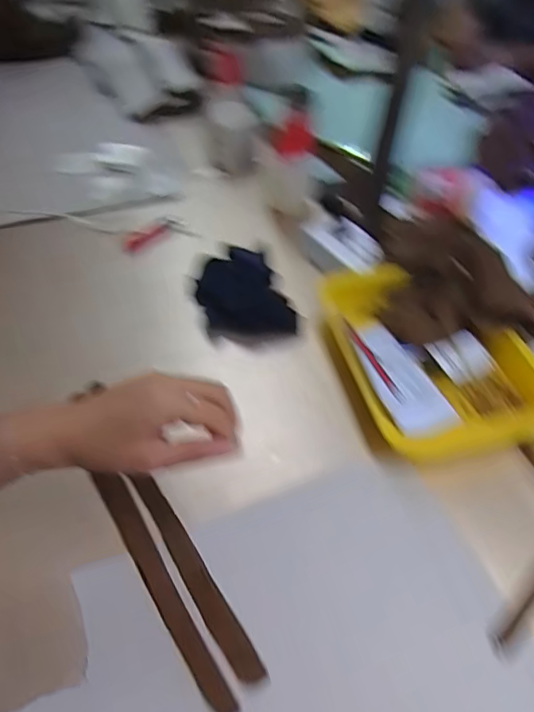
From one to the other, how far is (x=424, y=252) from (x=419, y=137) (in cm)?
26.3

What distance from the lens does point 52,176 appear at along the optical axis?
834 mm

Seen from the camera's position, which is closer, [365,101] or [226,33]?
[226,33]

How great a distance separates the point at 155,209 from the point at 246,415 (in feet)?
1.220

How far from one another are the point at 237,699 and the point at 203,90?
0.894 metres

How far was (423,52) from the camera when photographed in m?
1.077

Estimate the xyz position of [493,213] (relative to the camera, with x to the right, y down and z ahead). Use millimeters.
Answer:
(331, -208, 755)

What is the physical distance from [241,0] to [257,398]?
937mm

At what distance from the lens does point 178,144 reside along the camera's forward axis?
2.940ft

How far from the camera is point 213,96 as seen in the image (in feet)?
2.902

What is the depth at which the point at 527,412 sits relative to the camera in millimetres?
513

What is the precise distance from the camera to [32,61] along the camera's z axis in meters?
1.083

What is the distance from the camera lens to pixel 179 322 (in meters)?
0.656

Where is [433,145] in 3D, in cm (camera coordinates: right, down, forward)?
(27.0, -34.2, 84.1)

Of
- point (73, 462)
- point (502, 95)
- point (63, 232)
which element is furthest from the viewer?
point (502, 95)

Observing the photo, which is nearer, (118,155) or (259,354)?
(259,354)

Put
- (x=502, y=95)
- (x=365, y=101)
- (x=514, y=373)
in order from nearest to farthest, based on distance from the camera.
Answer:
(x=514, y=373)
(x=502, y=95)
(x=365, y=101)

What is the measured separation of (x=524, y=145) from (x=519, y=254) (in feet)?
0.572

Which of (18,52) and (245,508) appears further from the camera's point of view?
(18,52)

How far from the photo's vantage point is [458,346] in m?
0.575

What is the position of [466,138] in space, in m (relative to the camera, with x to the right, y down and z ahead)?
(0.357, -0.388, 0.925)

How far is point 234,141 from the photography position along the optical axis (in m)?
0.843

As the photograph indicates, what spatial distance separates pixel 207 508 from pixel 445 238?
1.386 feet
